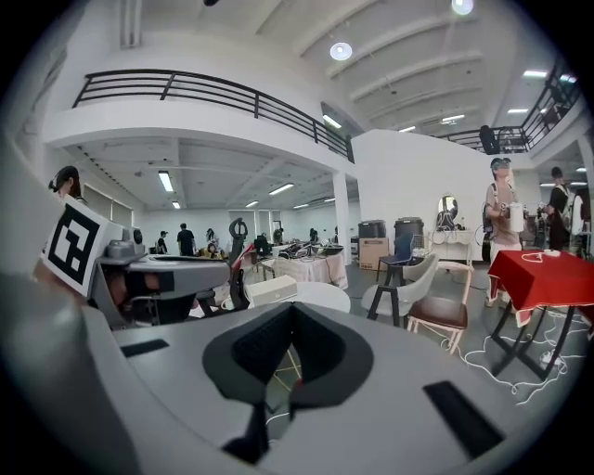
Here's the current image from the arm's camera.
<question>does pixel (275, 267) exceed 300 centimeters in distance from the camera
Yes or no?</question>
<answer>no</answer>
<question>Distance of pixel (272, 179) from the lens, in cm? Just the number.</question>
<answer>405</answer>
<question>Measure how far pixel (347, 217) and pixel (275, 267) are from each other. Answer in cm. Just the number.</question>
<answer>229</answer>
